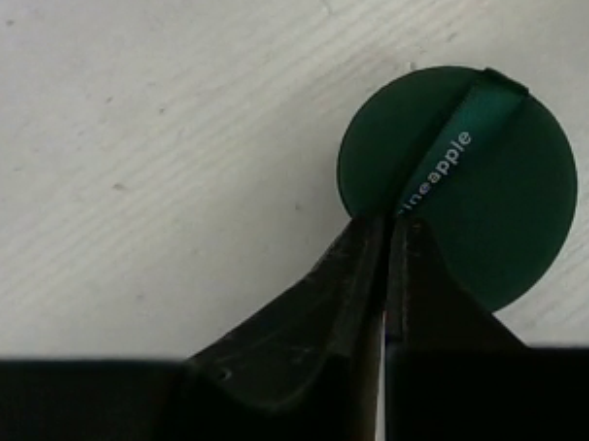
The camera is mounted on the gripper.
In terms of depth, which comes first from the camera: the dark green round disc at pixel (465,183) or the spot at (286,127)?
The dark green round disc at pixel (465,183)
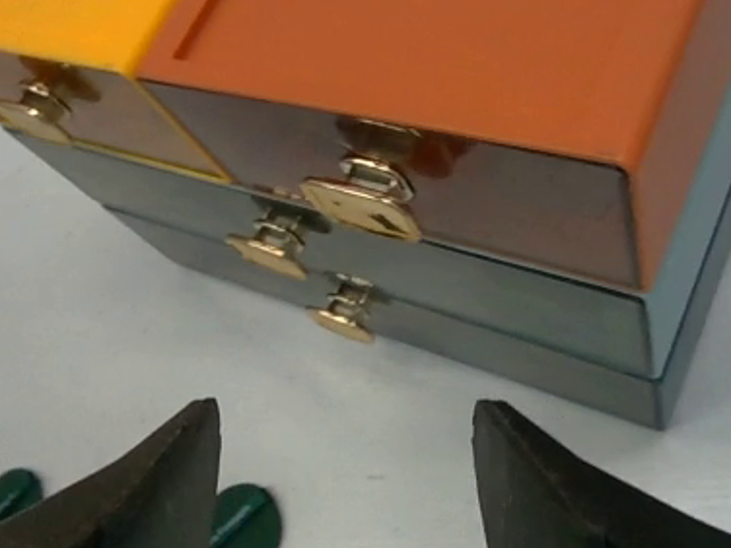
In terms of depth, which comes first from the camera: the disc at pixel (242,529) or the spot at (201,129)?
The spot at (201,129)
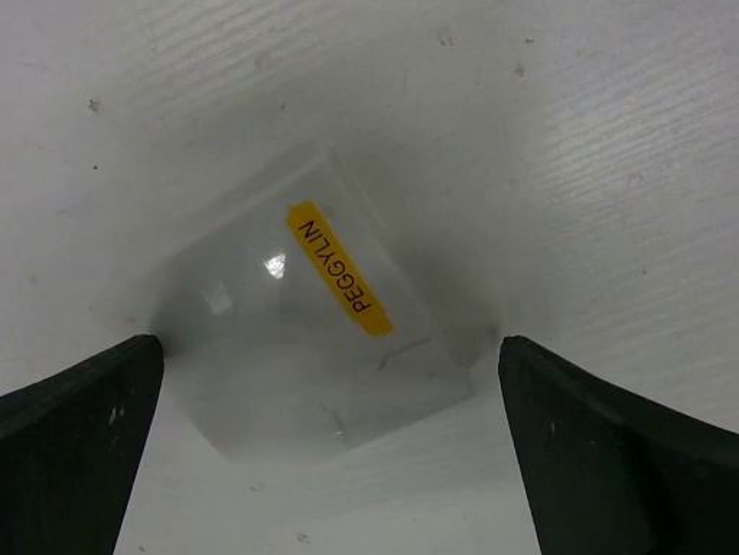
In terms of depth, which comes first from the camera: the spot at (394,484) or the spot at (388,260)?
The spot at (388,260)
